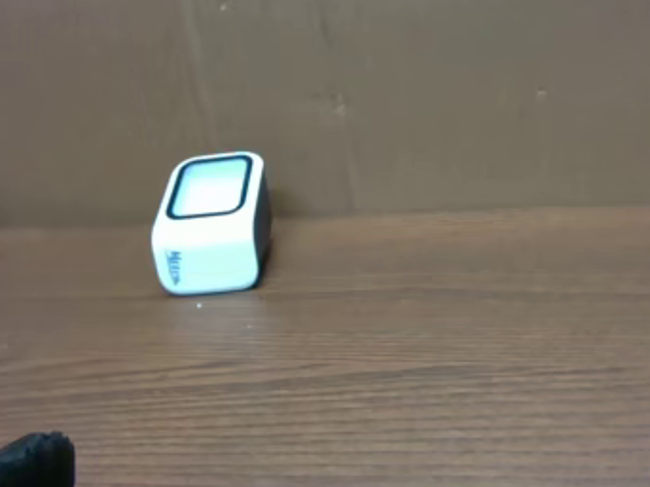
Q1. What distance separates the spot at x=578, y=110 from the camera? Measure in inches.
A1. The distance from the camera to the spot at x=578, y=110 is 21.7 inches.

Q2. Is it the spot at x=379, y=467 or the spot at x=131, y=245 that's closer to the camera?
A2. Of the spot at x=379, y=467 and the spot at x=131, y=245, the one in front from the camera's view is the spot at x=379, y=467.

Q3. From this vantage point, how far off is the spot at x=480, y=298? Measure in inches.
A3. Relative to the camera, the spot at x=480, y=298 sits at a depth of 18.6 inches.

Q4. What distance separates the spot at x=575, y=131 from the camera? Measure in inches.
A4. The camera's distance to the spot at x=575, y=131 comes out to 22.0 inches.

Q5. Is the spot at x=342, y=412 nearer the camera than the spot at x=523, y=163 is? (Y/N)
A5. Y.

